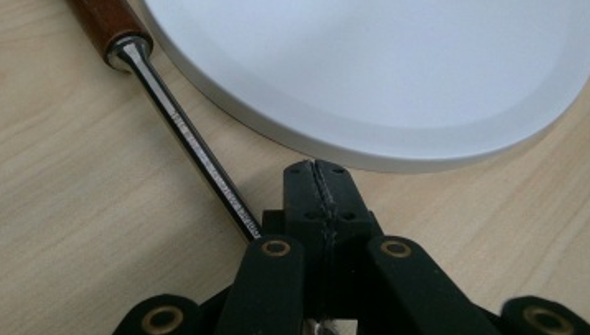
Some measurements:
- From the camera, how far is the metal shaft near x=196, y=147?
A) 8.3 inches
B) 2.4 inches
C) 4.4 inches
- C) 4.4 inches
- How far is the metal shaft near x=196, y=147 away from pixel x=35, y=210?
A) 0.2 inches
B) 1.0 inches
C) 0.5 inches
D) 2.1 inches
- D) 2.1 inches
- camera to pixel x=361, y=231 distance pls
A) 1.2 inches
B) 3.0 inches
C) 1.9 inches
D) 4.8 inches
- B) 3.0 inches
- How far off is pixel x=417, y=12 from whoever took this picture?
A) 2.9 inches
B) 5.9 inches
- B) 5.9 inches
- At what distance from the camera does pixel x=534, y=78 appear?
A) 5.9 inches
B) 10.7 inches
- A) 5.9 inches
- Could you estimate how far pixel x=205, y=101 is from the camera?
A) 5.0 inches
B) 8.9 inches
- A) 5.0 inches
